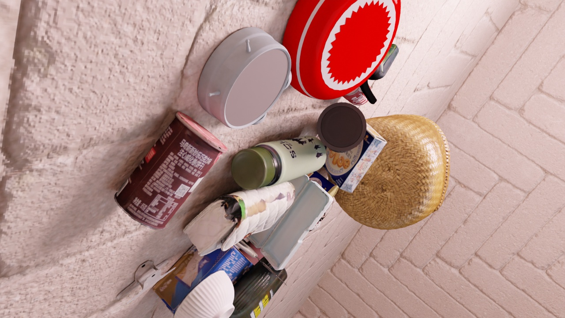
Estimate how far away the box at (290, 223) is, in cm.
85.2
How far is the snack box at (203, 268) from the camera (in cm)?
82.1
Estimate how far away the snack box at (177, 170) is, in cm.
46.9
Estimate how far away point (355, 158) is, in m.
0.930
